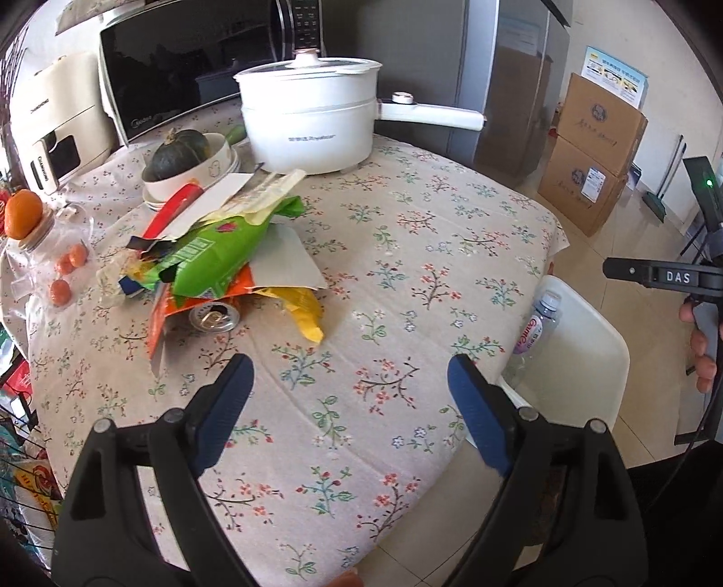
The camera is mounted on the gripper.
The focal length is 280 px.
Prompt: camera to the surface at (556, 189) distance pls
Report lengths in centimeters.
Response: 88.5

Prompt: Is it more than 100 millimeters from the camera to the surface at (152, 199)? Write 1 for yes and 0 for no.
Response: 1

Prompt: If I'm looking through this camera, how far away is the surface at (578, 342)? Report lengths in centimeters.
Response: 34.5

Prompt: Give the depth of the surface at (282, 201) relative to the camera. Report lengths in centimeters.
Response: 23.6

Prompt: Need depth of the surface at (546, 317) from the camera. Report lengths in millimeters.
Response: 340

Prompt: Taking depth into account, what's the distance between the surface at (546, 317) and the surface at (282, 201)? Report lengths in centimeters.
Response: 39.1

